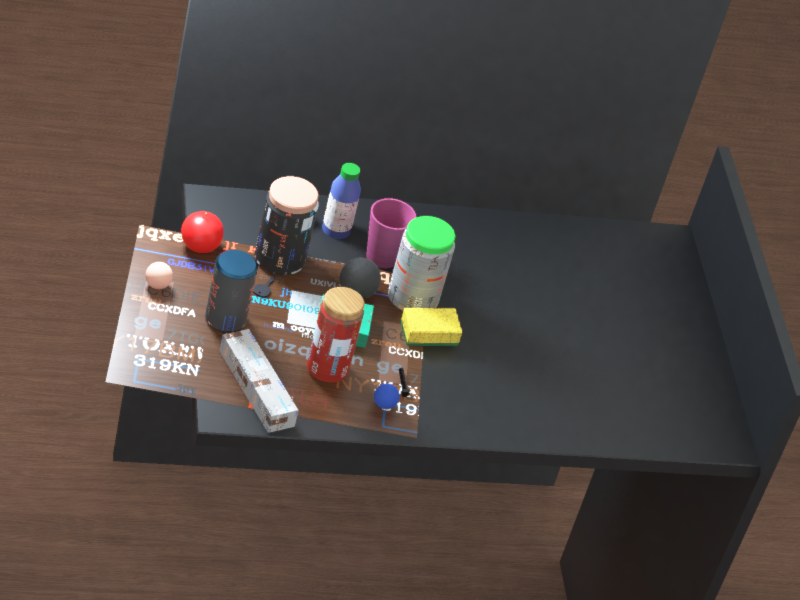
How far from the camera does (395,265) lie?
3635 millimetres

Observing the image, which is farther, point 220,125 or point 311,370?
point 220,125

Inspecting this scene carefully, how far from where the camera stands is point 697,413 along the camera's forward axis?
11.893 feet

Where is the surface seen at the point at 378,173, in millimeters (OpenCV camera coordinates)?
(-39, -228, 4099)

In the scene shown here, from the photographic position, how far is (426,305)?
3645 millimetres

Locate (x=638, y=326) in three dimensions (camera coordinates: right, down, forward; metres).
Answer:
(0.394, 0.044, 3.749)

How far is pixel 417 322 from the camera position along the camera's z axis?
360.0cm

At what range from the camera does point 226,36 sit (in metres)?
3.850

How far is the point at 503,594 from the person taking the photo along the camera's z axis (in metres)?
4.508

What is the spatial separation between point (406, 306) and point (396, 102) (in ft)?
1.627

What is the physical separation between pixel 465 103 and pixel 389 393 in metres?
0.741

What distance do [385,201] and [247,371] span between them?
0.432m

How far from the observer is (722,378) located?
3.697 meters

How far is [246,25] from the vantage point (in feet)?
12.593

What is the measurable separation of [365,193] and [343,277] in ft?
1.726

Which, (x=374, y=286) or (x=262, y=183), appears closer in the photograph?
(x=374, y=286)

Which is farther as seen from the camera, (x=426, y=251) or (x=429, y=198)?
(x=429, y=198)
